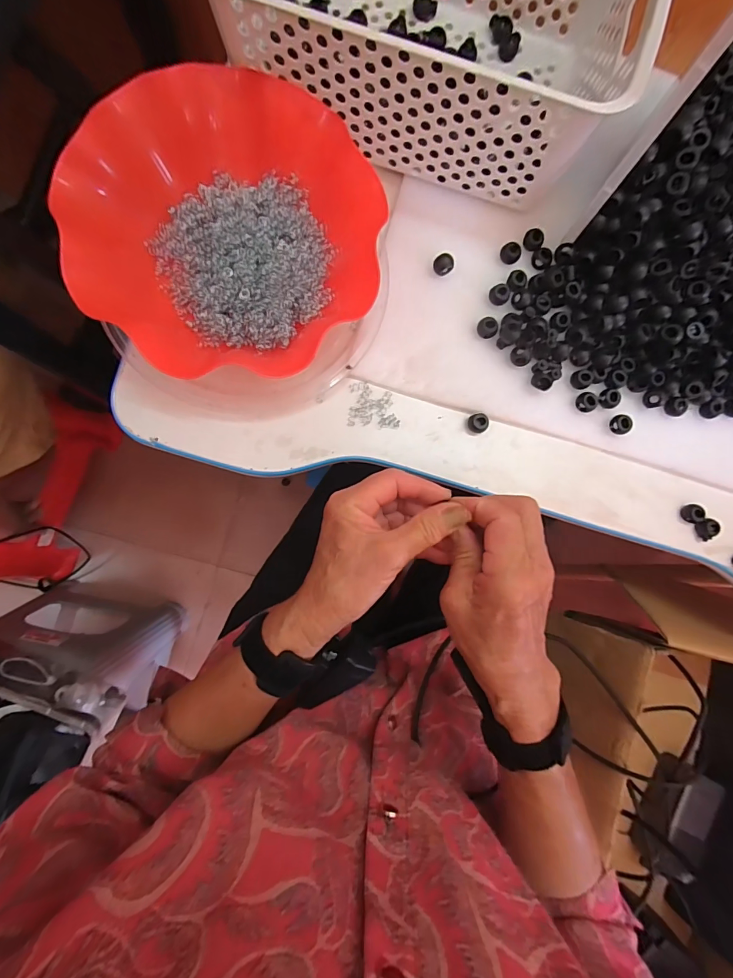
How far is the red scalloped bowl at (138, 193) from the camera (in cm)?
32.1
